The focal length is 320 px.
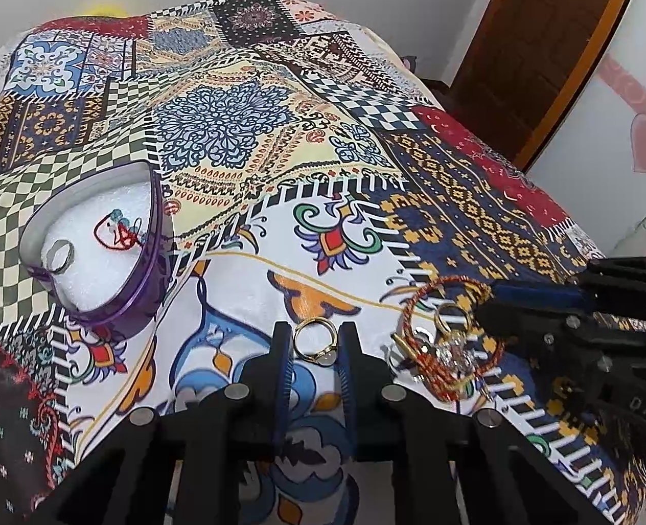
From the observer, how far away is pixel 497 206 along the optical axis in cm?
23.2

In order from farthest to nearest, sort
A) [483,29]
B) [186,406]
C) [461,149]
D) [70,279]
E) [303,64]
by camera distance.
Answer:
[483,29], [303,64], [461,149], [70,279], [186,406]

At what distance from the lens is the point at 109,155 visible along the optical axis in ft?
0.63

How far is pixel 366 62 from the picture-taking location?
0.47m

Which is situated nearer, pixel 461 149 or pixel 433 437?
pixel 433 437

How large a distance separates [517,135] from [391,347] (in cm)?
183.1

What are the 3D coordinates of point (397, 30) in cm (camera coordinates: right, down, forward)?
(42.6, -129.7, 137.6)

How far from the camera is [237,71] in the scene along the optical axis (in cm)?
28.4

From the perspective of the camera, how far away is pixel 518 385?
0.11 meters

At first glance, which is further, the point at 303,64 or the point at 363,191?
the point at 303,64

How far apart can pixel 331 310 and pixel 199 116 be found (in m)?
0.21

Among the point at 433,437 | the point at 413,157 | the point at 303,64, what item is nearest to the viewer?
the point at 433,437

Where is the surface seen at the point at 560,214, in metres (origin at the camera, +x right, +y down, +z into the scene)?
(0.240, -0.046, 0.249)

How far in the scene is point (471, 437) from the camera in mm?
64

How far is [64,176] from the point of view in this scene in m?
0.18

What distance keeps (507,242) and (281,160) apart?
168 mm

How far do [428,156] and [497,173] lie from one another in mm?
75

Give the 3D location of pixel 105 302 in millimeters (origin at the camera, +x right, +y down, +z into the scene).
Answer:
(-97, 19, 115)

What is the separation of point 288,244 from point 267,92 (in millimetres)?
176

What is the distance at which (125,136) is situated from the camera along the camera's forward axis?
20.7cm

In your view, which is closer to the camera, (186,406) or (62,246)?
(186,406)

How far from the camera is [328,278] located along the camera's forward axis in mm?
141

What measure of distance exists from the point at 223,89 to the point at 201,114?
5.4 cm
